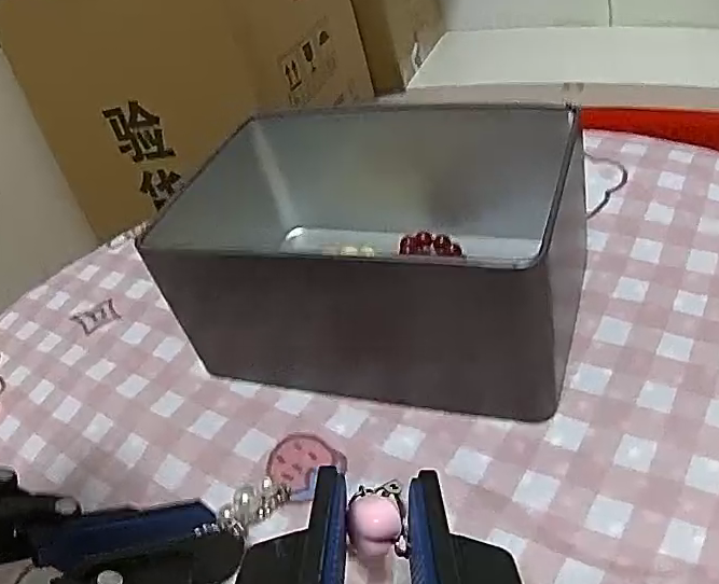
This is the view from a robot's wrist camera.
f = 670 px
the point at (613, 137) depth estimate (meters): 0.321
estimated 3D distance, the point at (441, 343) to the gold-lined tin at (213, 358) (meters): not in this picture
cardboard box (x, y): (178, 52)
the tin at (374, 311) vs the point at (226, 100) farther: point at (226, 100)
